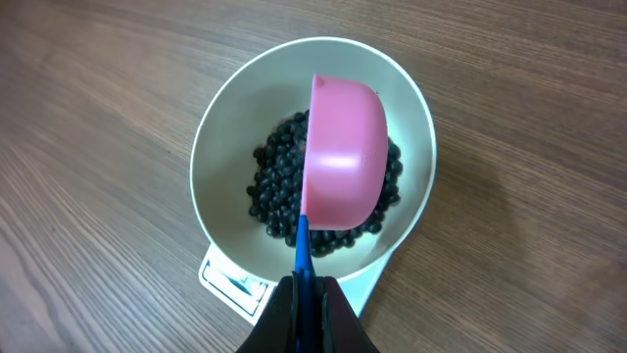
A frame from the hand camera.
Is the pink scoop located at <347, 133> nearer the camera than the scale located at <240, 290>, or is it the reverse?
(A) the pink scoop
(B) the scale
(A)
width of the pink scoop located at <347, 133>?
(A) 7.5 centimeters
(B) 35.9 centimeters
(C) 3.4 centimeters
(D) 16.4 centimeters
(C)
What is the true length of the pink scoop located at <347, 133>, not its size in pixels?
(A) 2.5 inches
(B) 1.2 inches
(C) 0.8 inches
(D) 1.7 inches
(A)
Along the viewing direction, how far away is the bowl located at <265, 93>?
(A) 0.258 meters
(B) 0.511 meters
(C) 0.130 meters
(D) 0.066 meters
(A)
